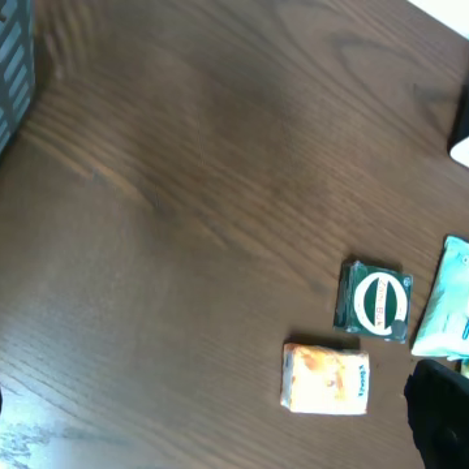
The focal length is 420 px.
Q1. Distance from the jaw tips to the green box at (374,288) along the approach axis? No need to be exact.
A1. 253 mm

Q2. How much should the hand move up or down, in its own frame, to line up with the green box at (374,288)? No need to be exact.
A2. down: 140 mm

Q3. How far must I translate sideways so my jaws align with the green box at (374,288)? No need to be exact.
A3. right: 159 mm

